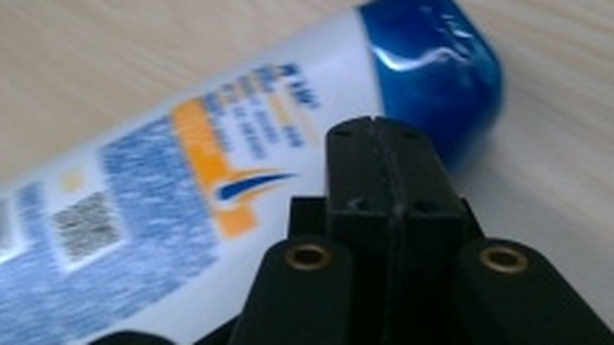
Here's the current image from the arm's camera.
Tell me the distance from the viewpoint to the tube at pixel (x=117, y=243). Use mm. Around 119 millimetres.
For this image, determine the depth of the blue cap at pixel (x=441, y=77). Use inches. Around 5.1 inches.
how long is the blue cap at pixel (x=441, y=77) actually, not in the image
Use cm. Around 4.1 centimetres.
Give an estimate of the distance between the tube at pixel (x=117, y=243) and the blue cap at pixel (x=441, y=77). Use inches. Around 3.1 inches.
